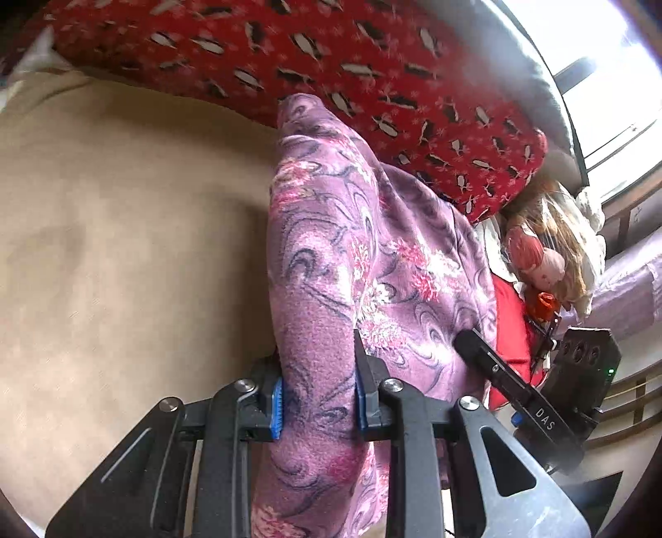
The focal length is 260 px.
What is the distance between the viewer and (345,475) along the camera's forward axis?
0.068 m

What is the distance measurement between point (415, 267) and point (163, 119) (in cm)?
31.4

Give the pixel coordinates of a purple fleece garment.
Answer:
(331,256)

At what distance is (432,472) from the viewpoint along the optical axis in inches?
1.60

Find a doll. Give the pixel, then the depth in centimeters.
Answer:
[538,256], 58.7 centimeters

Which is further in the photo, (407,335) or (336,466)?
(407,335)

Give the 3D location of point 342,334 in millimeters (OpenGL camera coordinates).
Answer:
(8, -23, -92)

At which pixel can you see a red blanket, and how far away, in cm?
(331,62), 23.4 cm

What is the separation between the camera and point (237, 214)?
230 mm

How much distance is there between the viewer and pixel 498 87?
0.232 meters

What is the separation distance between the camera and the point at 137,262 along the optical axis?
16.6cm

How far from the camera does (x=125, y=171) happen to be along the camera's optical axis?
0.590 feet

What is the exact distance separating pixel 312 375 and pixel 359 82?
1.102ft

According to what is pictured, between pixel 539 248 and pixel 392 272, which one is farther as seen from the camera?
pixel 539 248

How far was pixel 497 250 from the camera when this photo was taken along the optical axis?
25.48 inches

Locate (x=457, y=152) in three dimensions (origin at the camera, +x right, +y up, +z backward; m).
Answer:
(0.230, 0.202, -0.351)

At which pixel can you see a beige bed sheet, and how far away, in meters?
[124, 256], 0.162 meters

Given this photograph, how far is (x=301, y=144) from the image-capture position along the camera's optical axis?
12.6 centimetres

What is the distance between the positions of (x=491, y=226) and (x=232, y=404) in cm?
86.0

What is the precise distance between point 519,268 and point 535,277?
7.4 cm

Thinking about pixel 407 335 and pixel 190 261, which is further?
pixel 190 261
